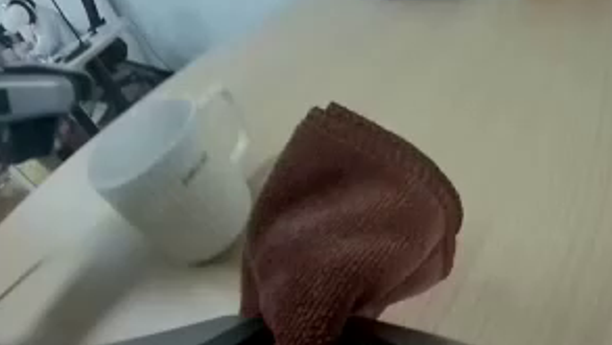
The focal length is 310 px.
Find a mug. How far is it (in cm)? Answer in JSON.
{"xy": [163, 166], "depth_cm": 17.7}
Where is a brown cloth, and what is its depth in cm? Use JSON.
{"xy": [354, 220], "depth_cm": 9.9}
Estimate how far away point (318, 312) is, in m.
0.089
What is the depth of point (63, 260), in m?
0.281
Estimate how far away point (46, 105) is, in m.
0.195
